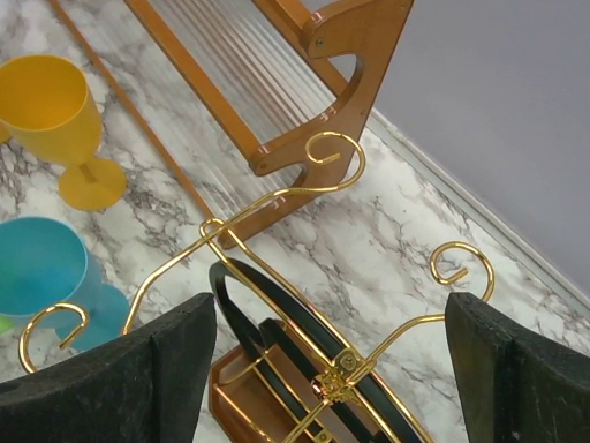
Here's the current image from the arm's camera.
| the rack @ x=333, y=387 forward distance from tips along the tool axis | 1.5 cm |
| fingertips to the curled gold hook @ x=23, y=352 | 19.6 cm |
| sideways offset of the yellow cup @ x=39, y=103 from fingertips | 29.6 cm to the left |
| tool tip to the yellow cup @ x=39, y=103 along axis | 31.1 cm |
